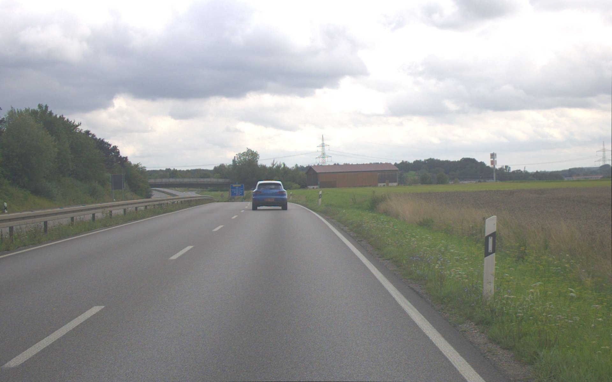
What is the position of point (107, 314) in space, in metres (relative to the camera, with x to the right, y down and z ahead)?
(-2.18, 1.41, 12.13)

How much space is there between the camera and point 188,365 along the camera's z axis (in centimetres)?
874

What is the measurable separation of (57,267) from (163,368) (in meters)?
10.5

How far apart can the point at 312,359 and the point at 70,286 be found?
712 centimetres

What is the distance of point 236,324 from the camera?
11.2 metres

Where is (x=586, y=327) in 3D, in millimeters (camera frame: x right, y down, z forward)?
(2617, 1291, 10114)

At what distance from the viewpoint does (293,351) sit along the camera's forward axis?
9.60 m

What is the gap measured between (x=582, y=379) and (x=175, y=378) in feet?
9.96

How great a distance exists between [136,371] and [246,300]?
15.2 feet

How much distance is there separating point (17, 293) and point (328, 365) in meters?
7.16

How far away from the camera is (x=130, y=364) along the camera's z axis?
29.1 feet

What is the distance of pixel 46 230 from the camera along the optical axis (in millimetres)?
27733

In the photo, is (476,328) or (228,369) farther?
(476,328)

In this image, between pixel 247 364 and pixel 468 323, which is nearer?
pixel 247 364

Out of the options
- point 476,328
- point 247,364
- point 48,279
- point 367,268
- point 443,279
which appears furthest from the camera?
point 367,268

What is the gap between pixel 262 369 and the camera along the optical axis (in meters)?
8.59

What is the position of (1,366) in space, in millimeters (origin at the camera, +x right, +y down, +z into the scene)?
(-2407, 1421, 8694)

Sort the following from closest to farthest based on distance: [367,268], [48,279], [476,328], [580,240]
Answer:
[476,328]
[48,279]
[367,268]
[580,240]

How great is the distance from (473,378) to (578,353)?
1124 mm

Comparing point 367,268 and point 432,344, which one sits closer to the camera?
point 432,344

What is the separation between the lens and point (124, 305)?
12946mm

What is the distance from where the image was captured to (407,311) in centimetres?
1242

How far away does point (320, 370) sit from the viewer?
8.66 m
